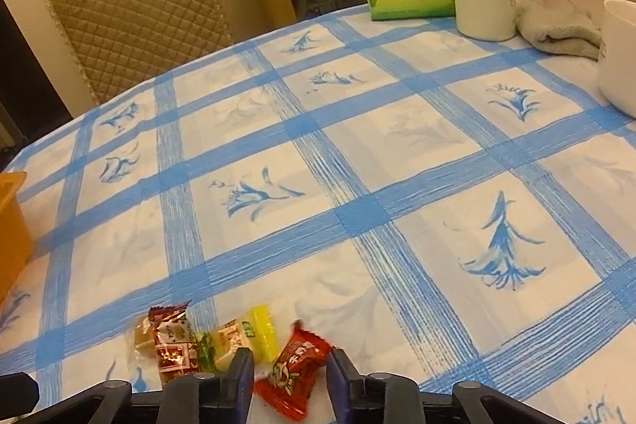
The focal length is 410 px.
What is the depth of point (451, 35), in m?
0.37
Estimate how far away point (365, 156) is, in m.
0.27
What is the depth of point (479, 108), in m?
0.28
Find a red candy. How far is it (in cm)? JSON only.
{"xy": [292, 371], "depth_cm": 17.2}
